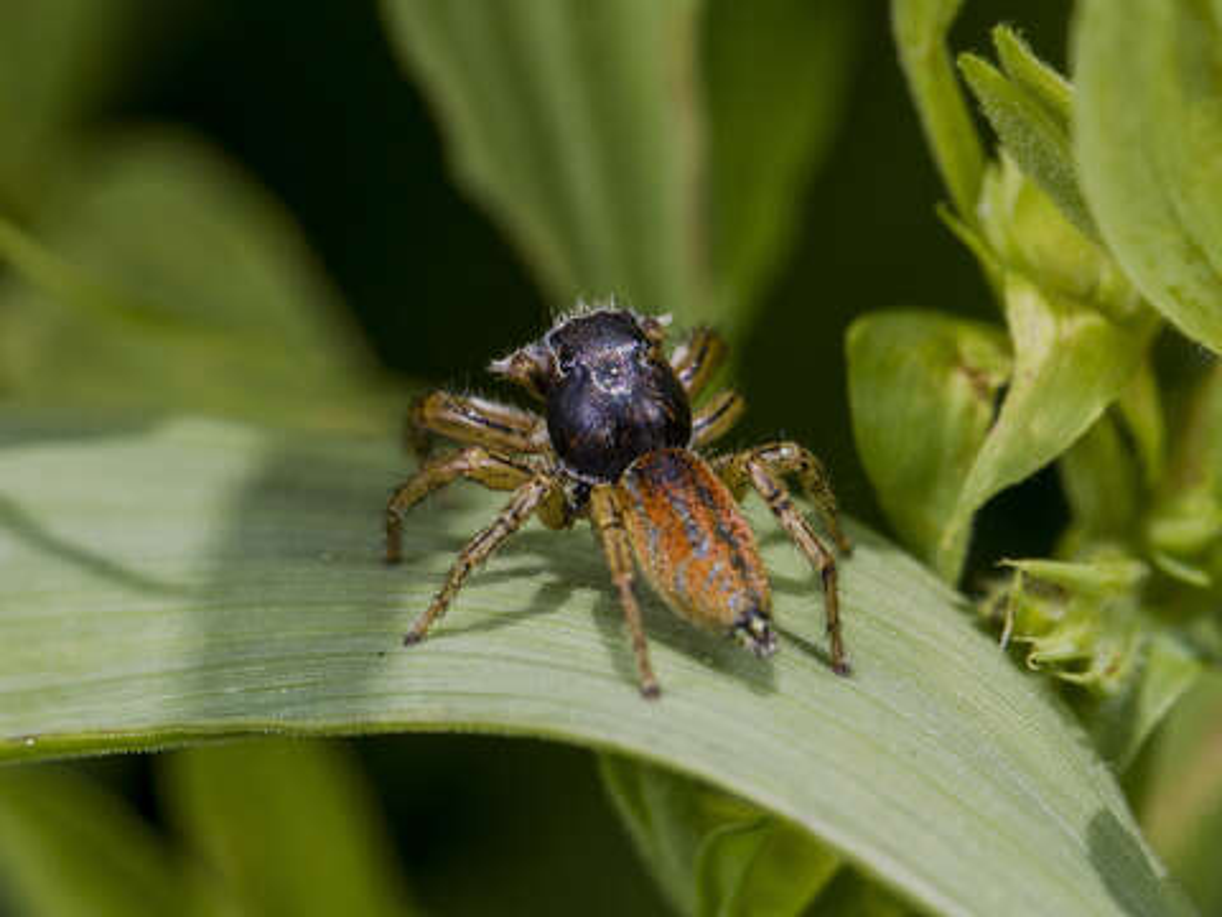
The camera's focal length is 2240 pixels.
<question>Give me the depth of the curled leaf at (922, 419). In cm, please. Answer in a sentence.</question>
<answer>The range from the camera to the curled leaf at (922, 419) is 4.5 centimeters.</answer>
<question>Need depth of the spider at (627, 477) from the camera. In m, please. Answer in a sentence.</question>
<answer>The camera sees the spider at (627, 477) at a depth of 0.051 meters.</answer>
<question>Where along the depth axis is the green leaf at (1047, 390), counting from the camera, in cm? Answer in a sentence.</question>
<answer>The camera sees the green leaf at (1047, 390) at a depth of 4.3 centimeters.</answer>
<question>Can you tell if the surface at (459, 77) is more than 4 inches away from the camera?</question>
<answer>No</answer>
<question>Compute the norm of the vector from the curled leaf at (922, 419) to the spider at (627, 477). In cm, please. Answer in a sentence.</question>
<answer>The curled leaf at (922, 419) and the spider at (627, 477) are 0.8 centimeters apart.</answer>
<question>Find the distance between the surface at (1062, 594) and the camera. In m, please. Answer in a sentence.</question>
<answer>The depth of the surface at (1062, 594) is 0.044 meters.</answer>
